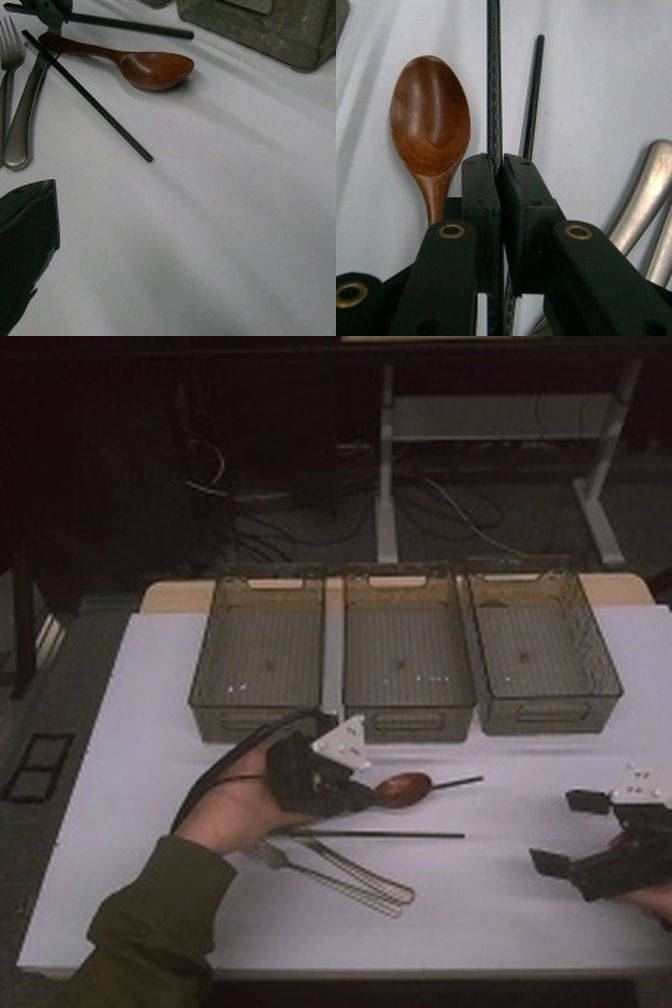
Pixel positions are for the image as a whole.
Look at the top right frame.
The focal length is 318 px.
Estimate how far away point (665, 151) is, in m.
0.158
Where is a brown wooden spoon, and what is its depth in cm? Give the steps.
Pixel: (428, 123)
Endpoints: (393, 140), (468, 140)
Span in the image = 468 - 393 = 75 px
Real span ≈ 3.8 cm
Distance from the camera = focal length * real span / span in the image = 318 * 3.8 / 75 = 16.1 cm
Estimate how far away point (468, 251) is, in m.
0.065
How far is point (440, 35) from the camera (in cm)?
19.6
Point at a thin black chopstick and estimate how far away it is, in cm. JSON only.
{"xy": [494, 66], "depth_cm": 11.5}
